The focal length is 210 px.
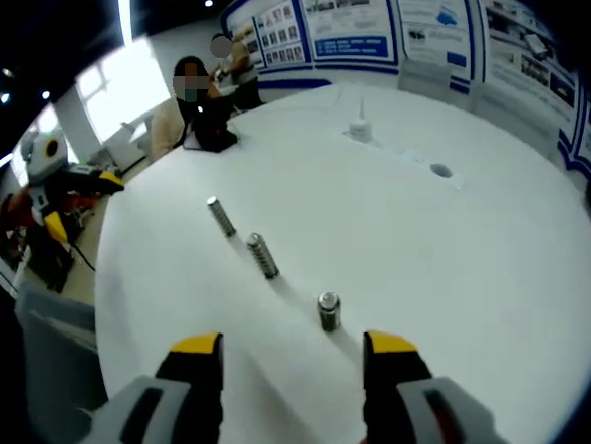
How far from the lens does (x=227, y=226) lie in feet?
0.813

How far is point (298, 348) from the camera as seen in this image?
153 mm

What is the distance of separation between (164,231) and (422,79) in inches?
74.55

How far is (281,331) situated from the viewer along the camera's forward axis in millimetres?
166

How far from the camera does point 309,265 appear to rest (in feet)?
0.688

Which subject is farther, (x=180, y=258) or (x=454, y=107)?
(x=454, y=107)

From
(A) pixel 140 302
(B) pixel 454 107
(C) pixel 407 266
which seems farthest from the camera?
(B) pixel 454 107

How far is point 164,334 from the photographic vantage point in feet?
0.572

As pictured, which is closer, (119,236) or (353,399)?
(353,399)

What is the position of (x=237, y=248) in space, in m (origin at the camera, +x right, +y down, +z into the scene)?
(-0.069, 0.031, 0.243)

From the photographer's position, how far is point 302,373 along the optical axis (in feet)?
0.449

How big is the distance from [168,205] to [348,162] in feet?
1.112

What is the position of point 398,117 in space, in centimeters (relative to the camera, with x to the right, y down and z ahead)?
(27.4, -28.5, 46.5)

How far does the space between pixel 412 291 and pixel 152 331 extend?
283 mm

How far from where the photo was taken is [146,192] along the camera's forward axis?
1.400 feet

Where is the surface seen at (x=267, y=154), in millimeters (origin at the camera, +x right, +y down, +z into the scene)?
(-55, -135, 401)

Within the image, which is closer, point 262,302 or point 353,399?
point 353,399

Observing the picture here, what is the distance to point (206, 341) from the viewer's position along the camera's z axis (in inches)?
3.42

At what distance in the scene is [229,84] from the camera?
1.909 metres

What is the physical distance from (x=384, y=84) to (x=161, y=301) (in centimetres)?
240.3

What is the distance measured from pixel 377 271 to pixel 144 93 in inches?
177.85

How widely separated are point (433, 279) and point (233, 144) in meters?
0.494

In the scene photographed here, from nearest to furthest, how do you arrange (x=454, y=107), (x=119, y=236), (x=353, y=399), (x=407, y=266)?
(x=353, y=399) < (x=407, y=266) < (x=119, y=236) < (x=454, y=107)
